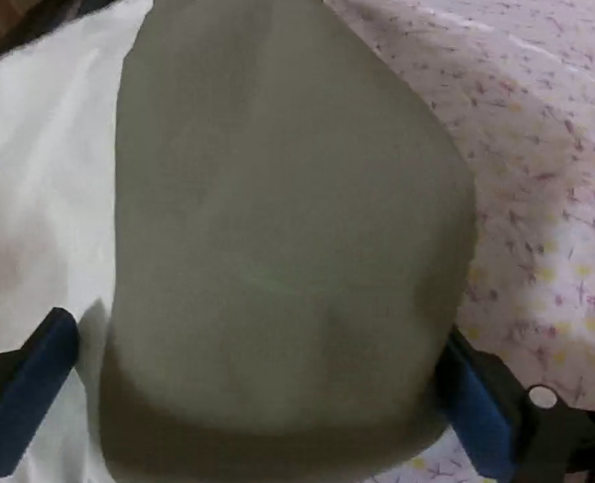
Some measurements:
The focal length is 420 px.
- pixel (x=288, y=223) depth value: 0.102 metres.
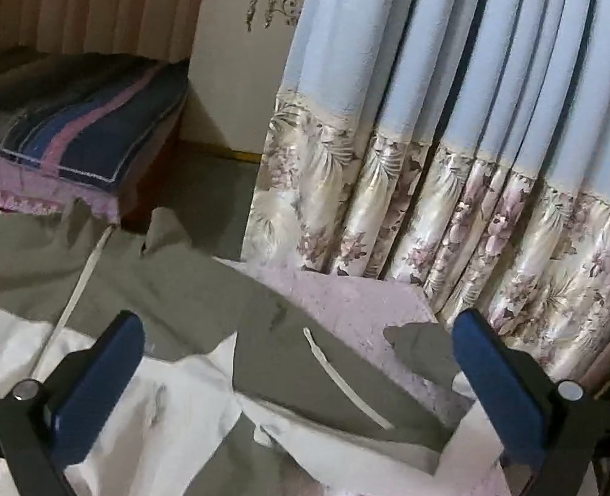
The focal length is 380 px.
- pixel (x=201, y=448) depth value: 0.290 metres.
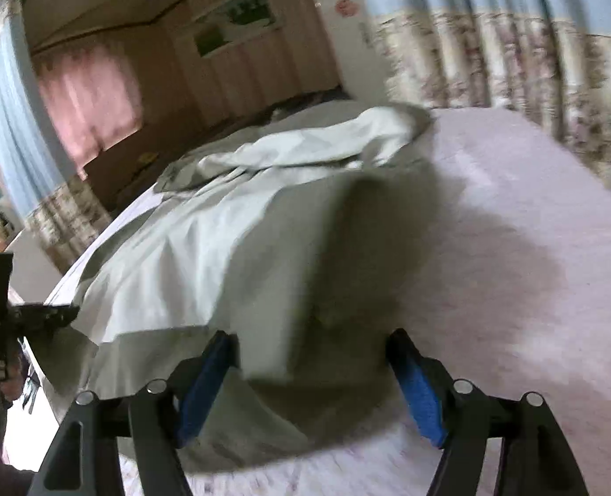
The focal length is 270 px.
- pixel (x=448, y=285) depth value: 0.156 metres.
